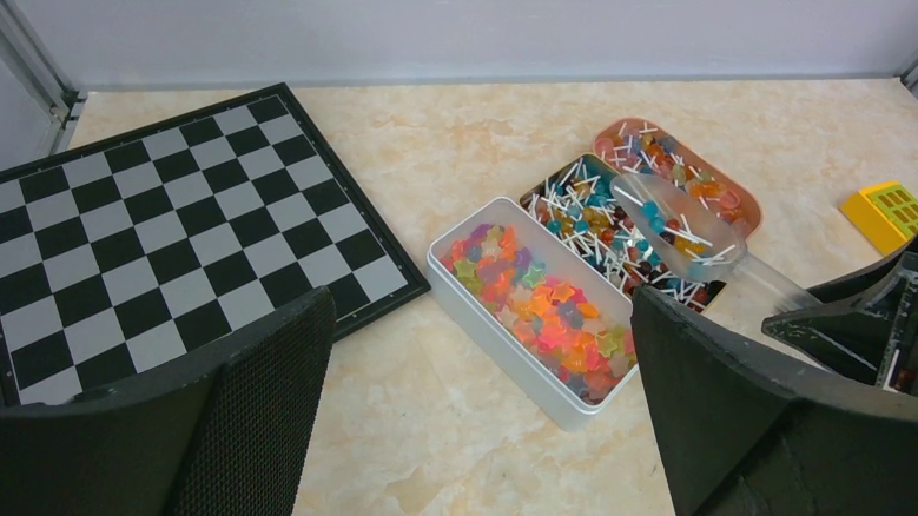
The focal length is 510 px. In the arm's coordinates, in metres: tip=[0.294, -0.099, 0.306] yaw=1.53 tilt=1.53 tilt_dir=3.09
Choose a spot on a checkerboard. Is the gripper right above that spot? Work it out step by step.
Checkerboard: pixel (167, 230)
Where the gripper would land: (439, 497)
Offset right in the image ≈ -0.257 m
Offset up in the image ≈ 0.207 m
Image right, in the arm's axes = (cos(yaw), sin(yaw)) = (cos(1.53), sin(1.53)) = (0.041, 0.999)
Image up, in the arm's axes = (-sin(yaw), cos(yaw)) = (-0.999, 0.041)
Move = offset right × image right + offset up × image up = -0.257 × (0.041, 0.999) + 0.207 × (-0.999, 0.041) = (-0.217, -0.248) m
Goal = tip + move = (0.294, -0.099) + (-0.217, -0.248) = (0.077, -0.347) m
Distance to move = √((-0.217)² + (-0.248)²) = 0.330 m
Lined up (within 0.02 m)? 0.330 ≥ 0.02, so no
